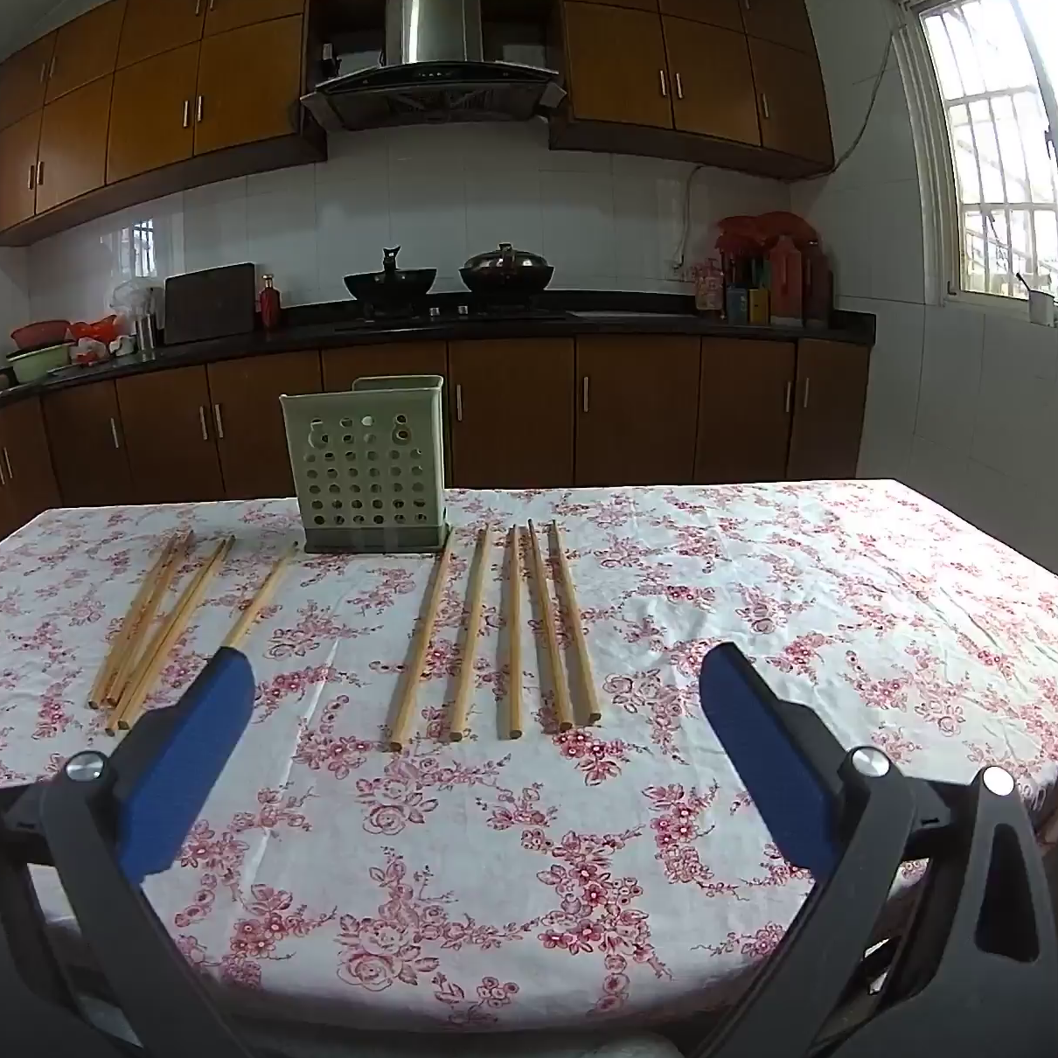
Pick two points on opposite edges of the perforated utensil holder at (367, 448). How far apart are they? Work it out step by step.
Real span ≈ 12.9 cm
Edges: (292, 465), (443, 463)
Span in the image = √((443 − 292)² + (465 − 463)²) = 151 px
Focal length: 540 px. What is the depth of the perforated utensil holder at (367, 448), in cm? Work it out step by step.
Distance from the camera = focal length × real span ÷ span in the image = 540 × 12.9 ÷ 151 = 46.1 cm
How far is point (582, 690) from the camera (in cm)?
28.9
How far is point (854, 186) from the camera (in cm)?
141.3
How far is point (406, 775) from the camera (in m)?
0.236
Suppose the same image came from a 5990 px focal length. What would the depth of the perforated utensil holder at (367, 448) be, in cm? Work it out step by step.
Distance from the camera = focal length × real span ÷ span in the image = 5990 × 12.9 ÷ 151 = 511.7 cm
